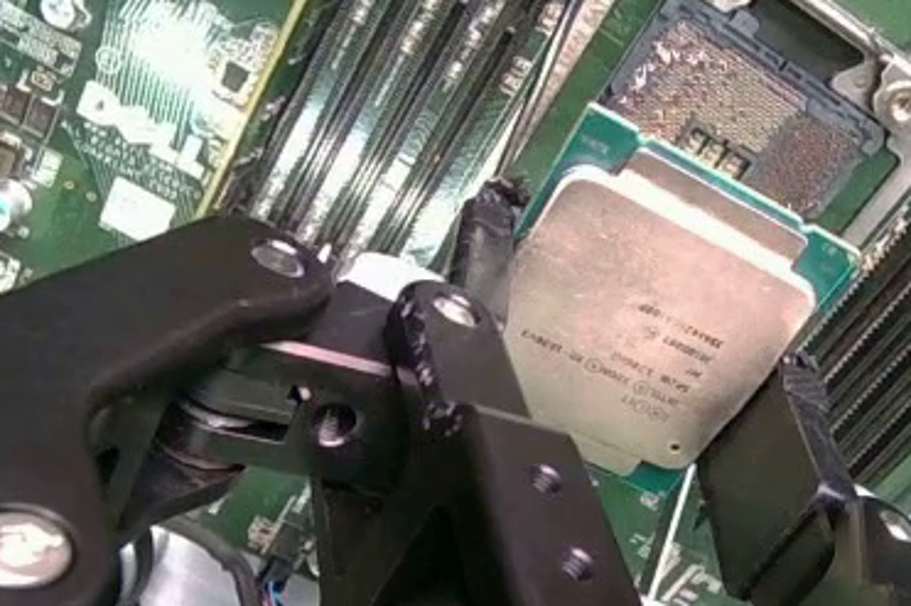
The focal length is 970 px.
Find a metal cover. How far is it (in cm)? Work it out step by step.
Position in the image: (656, 300)
Edge pixels: (531, 232), (754, 388)
Size in pixels = √((754 - 531)² + (388 - 232)²) = 272 px
Real size ≈ 4.2 cm
Depth = focal length · real size / size in pixels = 970 · 4.2 / 272 = 15.0 cm
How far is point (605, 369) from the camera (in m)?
0.147
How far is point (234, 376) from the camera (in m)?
0.102
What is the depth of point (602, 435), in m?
0.154
